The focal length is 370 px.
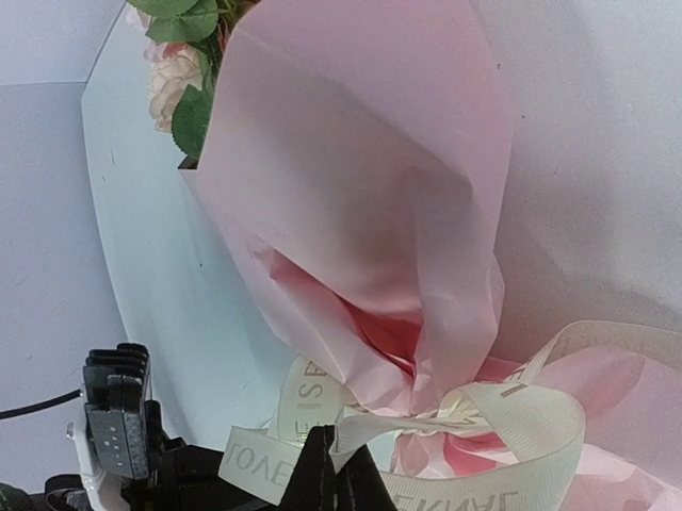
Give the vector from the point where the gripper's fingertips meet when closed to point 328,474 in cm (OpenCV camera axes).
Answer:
(-0.3, -0.5, -2.5)

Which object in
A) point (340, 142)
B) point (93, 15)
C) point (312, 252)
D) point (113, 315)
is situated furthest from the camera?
point (113, 315)

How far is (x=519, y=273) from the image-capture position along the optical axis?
0.486 feet

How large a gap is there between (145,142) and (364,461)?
1.284ft

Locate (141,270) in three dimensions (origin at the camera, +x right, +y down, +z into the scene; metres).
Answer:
(-0.249, 0.019, 0.431)

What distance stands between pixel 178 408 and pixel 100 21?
0.608 m

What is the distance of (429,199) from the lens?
0.076 m

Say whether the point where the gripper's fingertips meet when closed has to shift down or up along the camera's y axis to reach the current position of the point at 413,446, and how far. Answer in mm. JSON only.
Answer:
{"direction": "down", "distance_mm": 24}

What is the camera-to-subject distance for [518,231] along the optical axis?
0.145 m

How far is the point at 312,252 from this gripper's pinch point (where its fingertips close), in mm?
56

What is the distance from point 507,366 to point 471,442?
0.160 ft

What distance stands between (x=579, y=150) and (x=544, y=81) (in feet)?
0.105

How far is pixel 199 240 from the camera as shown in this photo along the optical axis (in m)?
0.311

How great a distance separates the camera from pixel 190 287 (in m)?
0.342

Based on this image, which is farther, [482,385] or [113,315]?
[113,315]

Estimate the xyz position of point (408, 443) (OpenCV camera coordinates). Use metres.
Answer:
(0.030, 0.075, 0.132)

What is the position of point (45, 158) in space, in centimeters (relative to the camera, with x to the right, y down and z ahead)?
(-51.5, -17.6, 50.1)

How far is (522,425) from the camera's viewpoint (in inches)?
3.97

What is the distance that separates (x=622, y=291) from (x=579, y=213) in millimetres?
38

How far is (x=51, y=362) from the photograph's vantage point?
462mm

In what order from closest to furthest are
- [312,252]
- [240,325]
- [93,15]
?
1. [312,252]
2. [240,325]
3. [93,15]

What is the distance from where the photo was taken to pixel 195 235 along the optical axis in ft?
1.030

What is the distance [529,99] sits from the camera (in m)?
0.129

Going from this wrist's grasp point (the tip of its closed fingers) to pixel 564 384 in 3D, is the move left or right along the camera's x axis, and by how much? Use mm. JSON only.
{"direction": "right", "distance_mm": 86}

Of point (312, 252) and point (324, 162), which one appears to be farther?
point (312, 252)

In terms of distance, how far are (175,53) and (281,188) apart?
145 mm

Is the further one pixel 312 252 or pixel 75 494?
pixel 75 494
